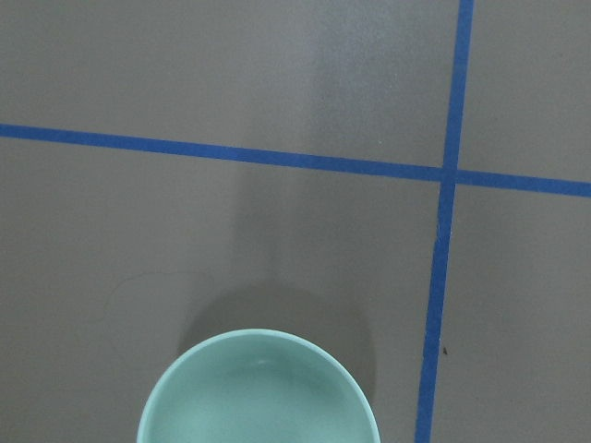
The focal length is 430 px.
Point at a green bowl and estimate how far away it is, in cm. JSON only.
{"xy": [249, 385], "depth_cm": 28.3}
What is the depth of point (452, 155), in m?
0.29
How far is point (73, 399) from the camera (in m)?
0.30
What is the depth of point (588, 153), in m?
0.29
